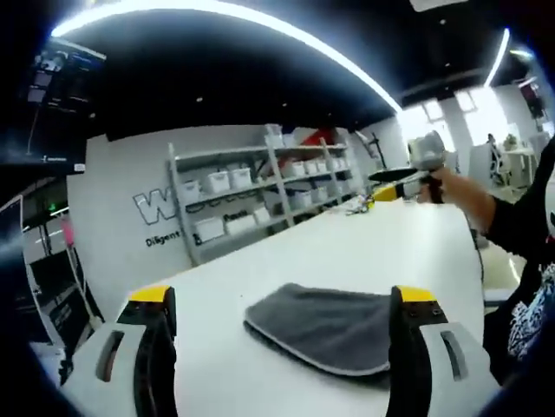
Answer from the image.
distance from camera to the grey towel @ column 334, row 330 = 23.8 centimetres.
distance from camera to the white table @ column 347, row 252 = 62.3 centimetres.
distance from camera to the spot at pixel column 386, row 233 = 65.3 centimetres.
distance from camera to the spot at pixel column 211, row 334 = 32.6 centimetres.
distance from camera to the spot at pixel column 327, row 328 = 24.9 centimetres.
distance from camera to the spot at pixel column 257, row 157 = 316.8 centimetres.
